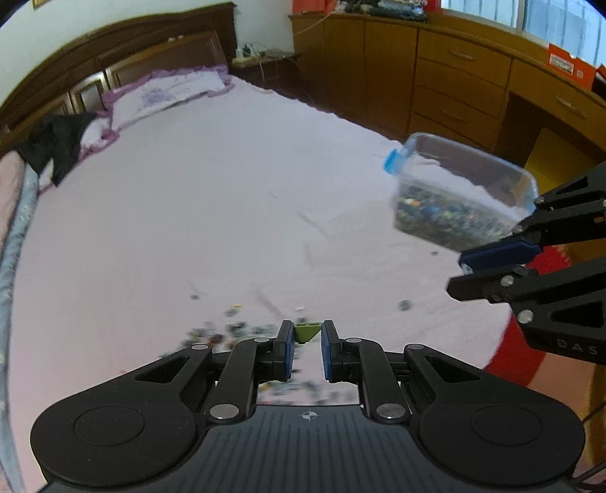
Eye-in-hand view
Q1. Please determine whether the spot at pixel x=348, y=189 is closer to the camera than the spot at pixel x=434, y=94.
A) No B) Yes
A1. B

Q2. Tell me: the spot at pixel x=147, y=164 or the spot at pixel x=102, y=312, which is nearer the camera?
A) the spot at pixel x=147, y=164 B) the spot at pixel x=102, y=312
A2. B

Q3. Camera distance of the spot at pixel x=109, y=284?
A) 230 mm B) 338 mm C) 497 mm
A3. C

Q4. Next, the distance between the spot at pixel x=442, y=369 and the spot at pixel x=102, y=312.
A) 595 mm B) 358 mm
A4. A

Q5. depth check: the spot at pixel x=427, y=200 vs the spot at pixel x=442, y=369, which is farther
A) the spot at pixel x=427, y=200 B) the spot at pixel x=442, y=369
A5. A

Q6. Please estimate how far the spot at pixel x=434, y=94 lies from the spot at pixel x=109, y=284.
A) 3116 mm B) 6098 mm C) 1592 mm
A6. C

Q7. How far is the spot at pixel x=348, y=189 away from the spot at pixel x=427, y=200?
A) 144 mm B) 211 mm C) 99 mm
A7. B

